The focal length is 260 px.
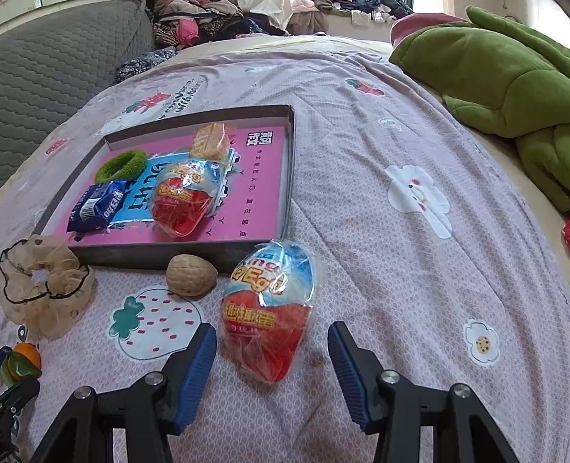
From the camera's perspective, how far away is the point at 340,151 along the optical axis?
0.277 meters

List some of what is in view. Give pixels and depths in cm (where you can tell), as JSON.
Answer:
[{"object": "blue snack packet", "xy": [100, 206], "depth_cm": 20.9}, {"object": "walnut", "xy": [192, 280], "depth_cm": 15.4}, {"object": "wrapped toy egg", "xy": [268, 308], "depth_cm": 11.3}, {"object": "green hair tie", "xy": [121, 165]}, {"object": "shallow box", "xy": [287, 171]}, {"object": "wrapped biscuit", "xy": [211, 140], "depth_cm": 25.2}]

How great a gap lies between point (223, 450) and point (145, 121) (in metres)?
0.488

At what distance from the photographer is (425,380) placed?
0.368 feet

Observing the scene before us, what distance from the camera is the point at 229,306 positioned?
0.390ft

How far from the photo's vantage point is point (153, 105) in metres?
0.433

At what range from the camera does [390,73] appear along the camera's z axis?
45.1 centimetres

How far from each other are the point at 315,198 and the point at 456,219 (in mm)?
136

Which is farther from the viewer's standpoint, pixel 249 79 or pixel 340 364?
pixel 249 79

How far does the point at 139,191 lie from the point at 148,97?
15.13 inches

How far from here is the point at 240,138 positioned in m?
0.302

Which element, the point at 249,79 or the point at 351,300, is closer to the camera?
the point at 351,300

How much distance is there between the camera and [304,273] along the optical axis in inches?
5.12

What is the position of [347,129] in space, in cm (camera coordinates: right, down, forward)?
(8.2, -13.5, 30.9)

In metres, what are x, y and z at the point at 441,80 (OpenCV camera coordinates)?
(0.358, -0.360, 0.429)

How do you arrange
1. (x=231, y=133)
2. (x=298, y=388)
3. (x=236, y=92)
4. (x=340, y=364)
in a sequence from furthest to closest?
(x=236, y=92) → (x=231, y=133) → (x=298, y=388) → (x=340, y=364)

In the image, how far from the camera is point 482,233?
18.5cm

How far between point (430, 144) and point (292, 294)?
0.970 ft
